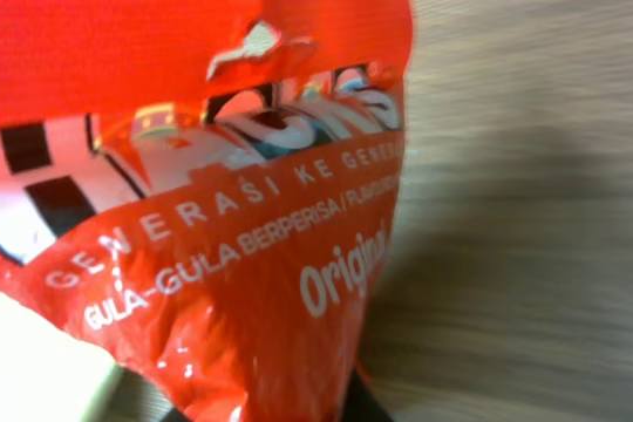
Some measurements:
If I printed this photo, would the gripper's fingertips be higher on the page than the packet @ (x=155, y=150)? no
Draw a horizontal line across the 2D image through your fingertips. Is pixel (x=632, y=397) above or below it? below
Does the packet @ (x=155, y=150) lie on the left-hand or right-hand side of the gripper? left
